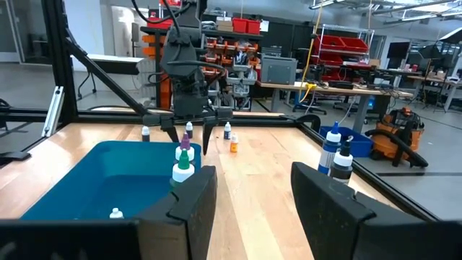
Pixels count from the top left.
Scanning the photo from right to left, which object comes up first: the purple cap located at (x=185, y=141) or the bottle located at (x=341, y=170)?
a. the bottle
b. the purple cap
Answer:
a
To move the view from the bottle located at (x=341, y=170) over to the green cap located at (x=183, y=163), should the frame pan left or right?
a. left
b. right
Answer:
a
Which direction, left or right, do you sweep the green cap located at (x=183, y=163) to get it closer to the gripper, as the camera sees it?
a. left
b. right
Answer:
b
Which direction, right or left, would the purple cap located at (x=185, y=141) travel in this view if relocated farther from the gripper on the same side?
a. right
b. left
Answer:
b
